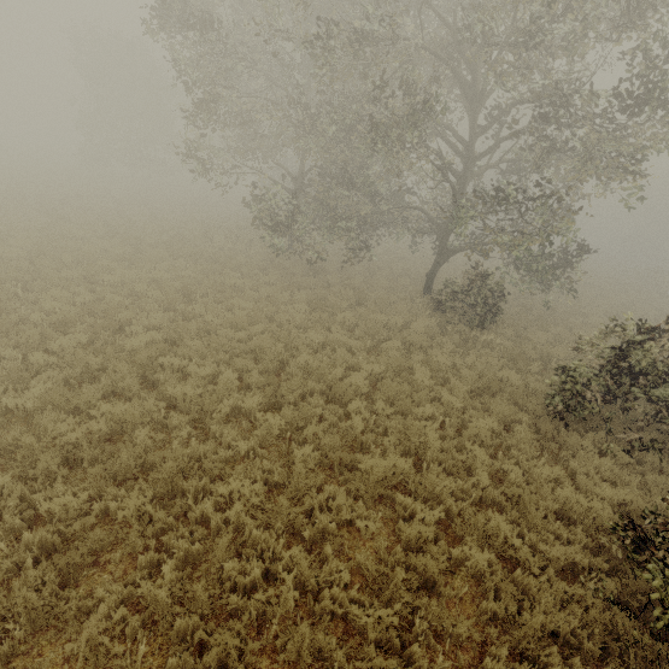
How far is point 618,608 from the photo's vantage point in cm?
478

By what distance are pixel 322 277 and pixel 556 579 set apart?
14.7 m

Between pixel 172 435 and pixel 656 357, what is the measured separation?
989 centimetres

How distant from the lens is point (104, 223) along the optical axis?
21.2 m

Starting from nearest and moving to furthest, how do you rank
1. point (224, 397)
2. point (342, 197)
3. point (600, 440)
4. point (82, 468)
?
1. point (82, 468)
2. point (224, 397)
3. point (600, 440)
4. point (342, 197)

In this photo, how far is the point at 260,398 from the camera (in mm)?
8061

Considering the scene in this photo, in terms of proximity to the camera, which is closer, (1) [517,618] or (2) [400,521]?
(1) [517,618]

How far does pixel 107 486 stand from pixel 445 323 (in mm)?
12002

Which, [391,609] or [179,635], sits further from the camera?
[391,609]

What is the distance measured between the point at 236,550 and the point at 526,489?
15.7 ft

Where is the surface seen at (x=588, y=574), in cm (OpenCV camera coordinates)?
(351, 331, 502)

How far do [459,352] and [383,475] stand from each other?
7447mm

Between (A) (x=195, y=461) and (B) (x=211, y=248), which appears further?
(B) (x=211, y=248)

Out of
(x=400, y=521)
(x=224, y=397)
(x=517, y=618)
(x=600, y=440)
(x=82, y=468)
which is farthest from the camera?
(x=600, y=440)

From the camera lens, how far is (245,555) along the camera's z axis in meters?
5.03

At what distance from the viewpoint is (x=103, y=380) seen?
8.02 m

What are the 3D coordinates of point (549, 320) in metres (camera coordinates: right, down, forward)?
(10.02, -0.66, 17.56)

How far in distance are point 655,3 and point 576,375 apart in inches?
356

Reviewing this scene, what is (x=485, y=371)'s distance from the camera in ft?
36.5

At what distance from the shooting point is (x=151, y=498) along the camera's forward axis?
5.43m
